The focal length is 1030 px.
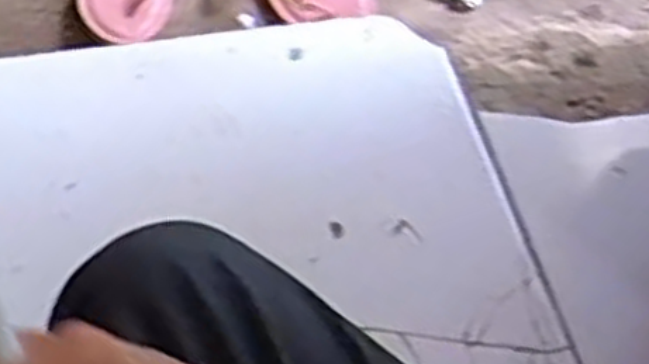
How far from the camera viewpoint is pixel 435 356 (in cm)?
71.5

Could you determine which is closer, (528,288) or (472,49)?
(528,288)

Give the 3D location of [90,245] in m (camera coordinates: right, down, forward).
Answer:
(-0.167, 0.046, 0.730)

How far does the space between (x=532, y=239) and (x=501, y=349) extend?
0.095m

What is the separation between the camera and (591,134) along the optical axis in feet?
2.750

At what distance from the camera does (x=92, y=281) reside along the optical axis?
47.1 cm

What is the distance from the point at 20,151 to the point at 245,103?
178 mm

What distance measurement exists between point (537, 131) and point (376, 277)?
0.194m

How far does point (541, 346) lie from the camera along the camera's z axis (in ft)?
2.384

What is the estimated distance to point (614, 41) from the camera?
91.4 centimetres

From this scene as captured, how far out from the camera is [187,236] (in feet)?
1.666

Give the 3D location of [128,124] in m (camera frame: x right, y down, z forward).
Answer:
(-0.149, -0.043, 0.776)

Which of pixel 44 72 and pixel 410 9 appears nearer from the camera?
pixel 44 72

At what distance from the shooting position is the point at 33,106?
0.779 m

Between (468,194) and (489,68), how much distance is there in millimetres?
139

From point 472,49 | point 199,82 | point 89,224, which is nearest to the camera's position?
point 89,224

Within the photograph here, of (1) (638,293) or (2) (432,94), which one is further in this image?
(2) (432,94)

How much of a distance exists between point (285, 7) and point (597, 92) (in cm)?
28.4

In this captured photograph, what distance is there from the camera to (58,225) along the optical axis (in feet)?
2.399

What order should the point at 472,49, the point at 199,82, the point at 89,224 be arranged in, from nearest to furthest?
the point at 89,224 < the point at 199,82 < the point at 472,49

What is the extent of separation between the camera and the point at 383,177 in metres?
0.787

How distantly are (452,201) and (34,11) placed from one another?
1.444 ft

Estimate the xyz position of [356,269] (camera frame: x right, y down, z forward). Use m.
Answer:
(0.021, 0.061, 0.742)
